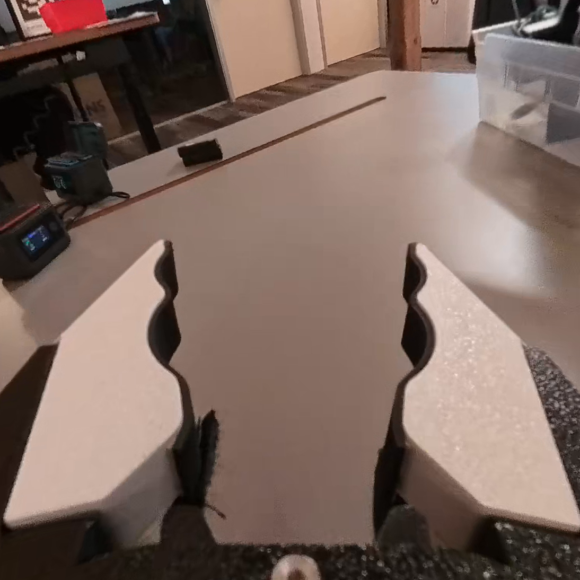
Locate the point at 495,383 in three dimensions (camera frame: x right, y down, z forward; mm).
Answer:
(39, 18, 81)

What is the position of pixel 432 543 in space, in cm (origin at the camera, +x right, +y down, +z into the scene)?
(2.4, 4.2, 7.1)

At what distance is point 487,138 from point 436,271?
46.1 centimetres

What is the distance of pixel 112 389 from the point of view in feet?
0.26

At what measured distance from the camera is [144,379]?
0.268 feet

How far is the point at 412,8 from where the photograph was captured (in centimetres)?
334.4

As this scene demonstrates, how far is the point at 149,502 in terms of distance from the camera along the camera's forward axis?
0.07 meters

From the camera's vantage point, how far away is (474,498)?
0.205 ft

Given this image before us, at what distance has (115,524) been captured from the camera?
63mm

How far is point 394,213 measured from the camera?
39.7 cm

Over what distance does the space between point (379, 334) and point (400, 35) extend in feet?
12.84

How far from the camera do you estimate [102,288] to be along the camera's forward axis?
1.258 feet

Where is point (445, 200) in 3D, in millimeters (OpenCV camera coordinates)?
(146, -85, 401)

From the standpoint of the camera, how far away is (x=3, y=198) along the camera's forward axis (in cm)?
44.8
